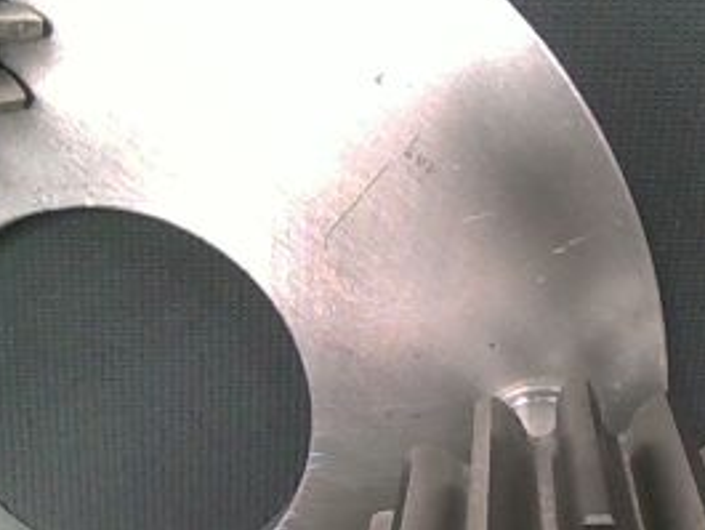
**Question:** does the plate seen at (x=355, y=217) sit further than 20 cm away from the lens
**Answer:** no

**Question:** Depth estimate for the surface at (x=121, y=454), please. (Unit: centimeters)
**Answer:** around 14.0 cm

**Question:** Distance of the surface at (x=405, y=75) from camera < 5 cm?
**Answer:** no

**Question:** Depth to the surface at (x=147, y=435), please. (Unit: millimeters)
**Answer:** around 139 mm

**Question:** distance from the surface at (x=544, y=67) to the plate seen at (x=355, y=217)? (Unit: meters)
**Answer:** around 0.028 m

